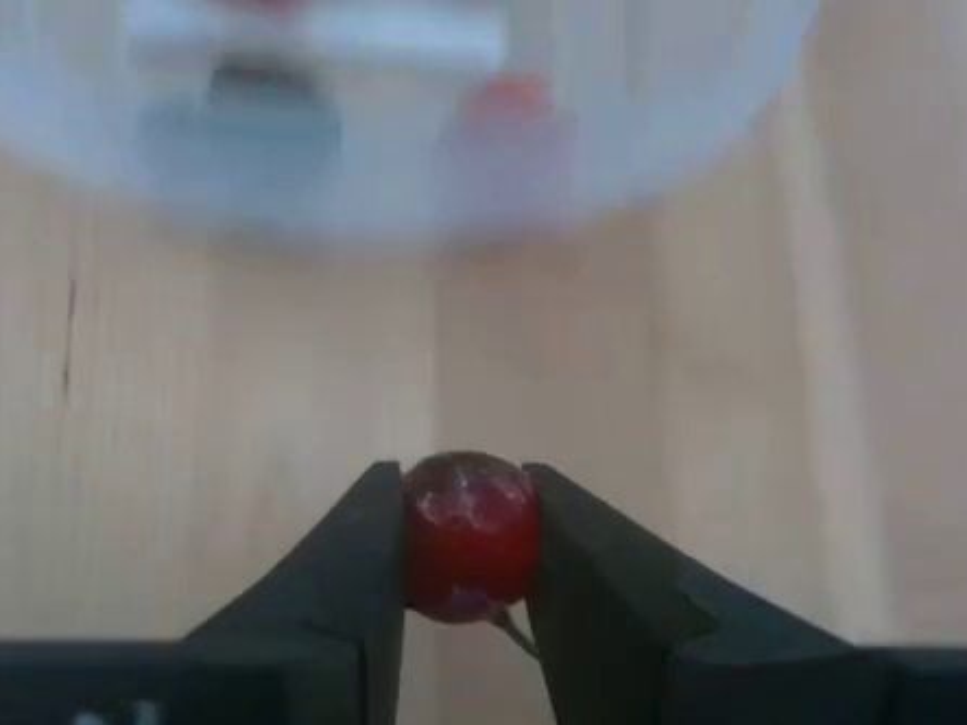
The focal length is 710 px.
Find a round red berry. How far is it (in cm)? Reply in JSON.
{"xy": [472, 531], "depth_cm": 9.0}
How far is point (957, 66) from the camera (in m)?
0.175
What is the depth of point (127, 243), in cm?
14.7
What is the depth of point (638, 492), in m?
0.142
